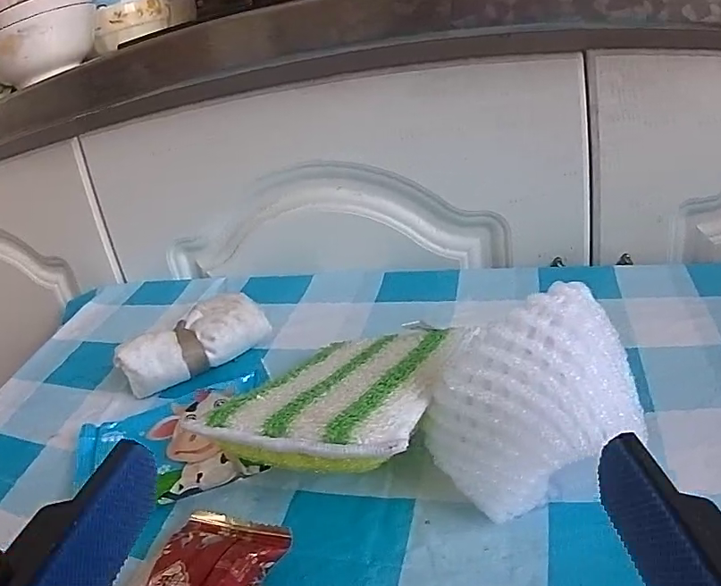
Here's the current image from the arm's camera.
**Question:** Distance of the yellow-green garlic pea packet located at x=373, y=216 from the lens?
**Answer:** not in view

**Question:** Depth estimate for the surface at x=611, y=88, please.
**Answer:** 12.8 inches

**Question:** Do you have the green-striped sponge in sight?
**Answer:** yep

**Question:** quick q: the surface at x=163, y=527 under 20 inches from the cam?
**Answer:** yep

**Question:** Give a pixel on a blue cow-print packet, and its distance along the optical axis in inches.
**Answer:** x=188, y=454, 9.9 inches

